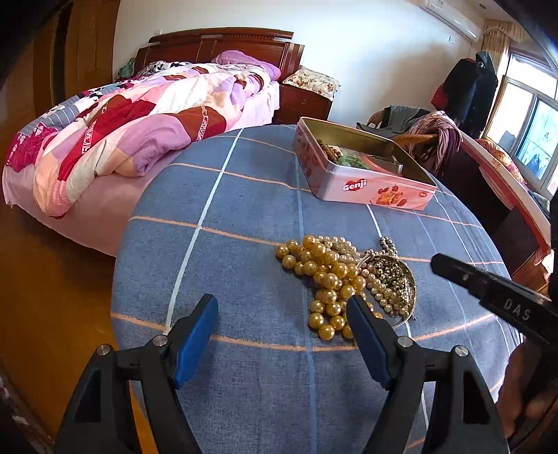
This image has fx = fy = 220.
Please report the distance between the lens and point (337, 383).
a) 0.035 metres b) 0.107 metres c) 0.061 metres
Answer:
b
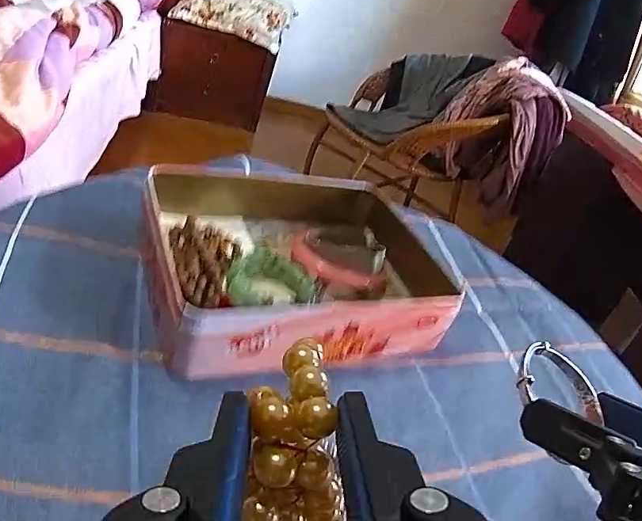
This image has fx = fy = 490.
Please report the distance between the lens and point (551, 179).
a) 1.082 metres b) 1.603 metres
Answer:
b
